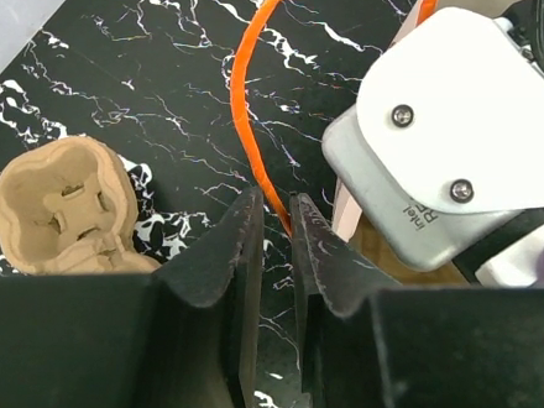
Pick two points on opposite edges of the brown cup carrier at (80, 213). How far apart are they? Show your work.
Physical size ≈ 10.9 cm
Edges: (0, 242), (133, 195)
Size in pixels = √((133 − 0)² + (242 − 195)²) = 141 px
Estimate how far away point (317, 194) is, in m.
0.441
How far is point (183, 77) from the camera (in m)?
0.491
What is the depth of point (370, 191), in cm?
11.3
